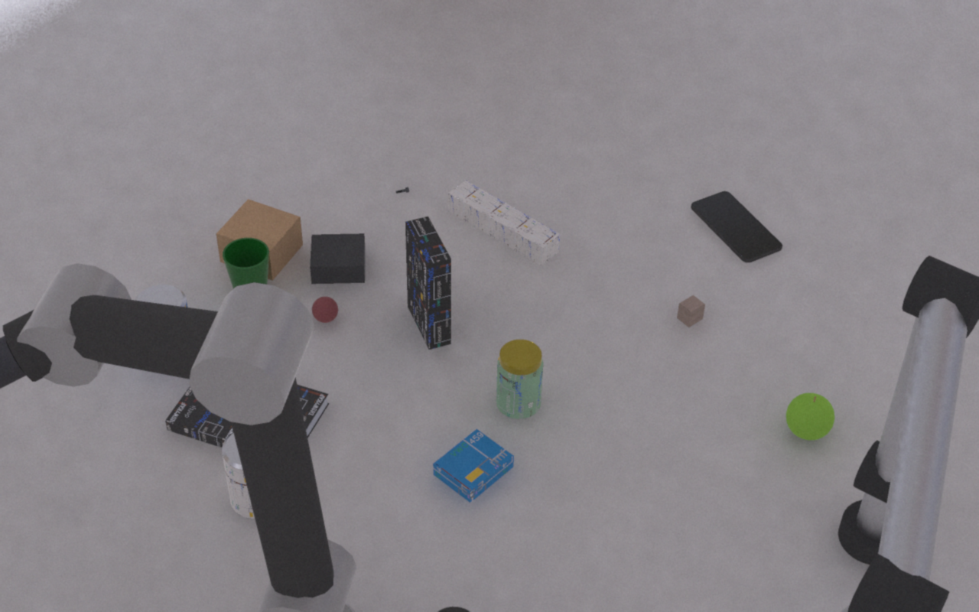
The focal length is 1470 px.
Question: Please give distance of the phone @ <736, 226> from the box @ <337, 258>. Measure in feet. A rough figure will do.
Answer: 2

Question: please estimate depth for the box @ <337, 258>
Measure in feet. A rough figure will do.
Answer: 7

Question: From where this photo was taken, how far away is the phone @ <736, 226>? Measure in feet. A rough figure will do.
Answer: 8

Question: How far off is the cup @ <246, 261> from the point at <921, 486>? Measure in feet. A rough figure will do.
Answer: 4

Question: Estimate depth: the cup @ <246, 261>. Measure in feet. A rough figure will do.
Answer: 7

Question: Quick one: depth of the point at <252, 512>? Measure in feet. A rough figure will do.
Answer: 6

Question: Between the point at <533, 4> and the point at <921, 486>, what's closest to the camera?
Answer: point at <921, 486>

